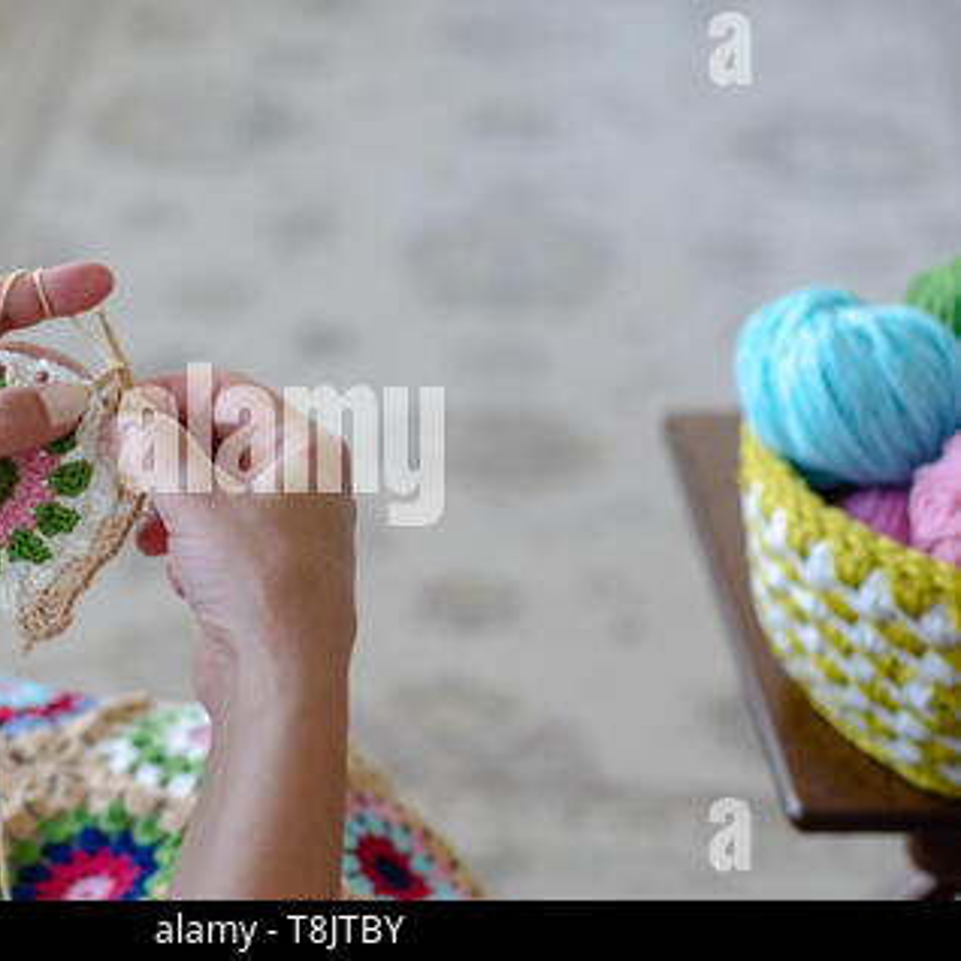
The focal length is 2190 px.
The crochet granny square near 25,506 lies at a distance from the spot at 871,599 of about 0.304m.
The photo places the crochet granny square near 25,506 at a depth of 0.810m.
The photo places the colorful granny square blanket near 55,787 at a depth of 0.843m.
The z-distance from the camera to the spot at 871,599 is 0.736m.
